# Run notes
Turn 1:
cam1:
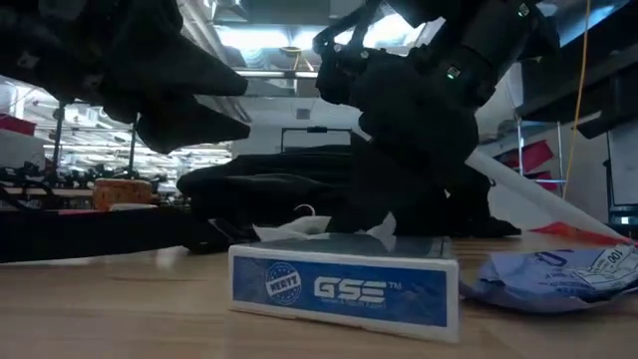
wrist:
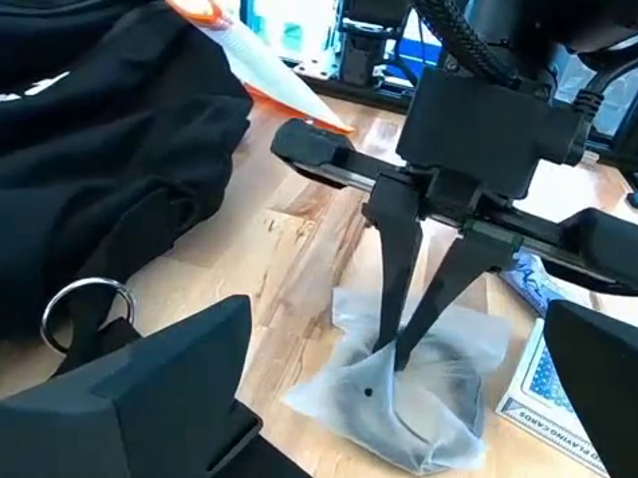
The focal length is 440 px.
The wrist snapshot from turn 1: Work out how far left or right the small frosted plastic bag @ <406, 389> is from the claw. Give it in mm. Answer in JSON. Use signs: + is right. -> {"right_mm": 13}
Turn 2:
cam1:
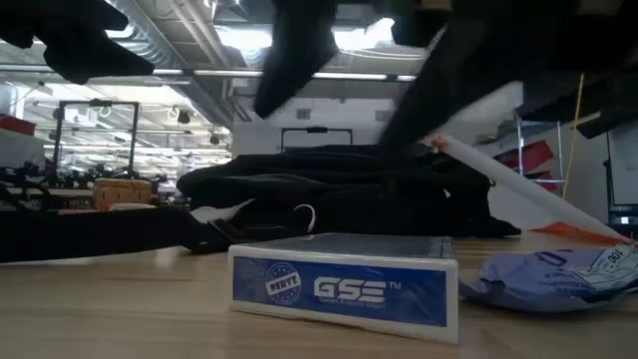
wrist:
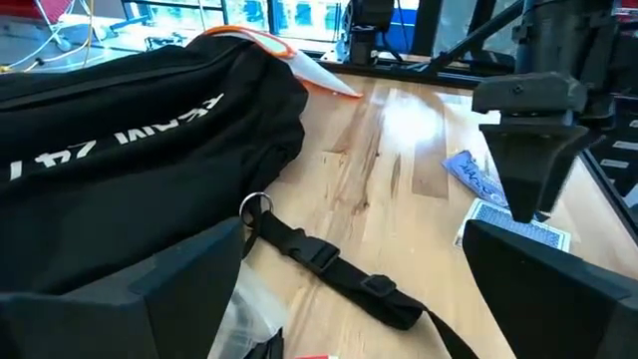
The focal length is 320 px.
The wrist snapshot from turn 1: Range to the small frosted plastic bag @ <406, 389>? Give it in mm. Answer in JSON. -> {"answer_mm": 222}
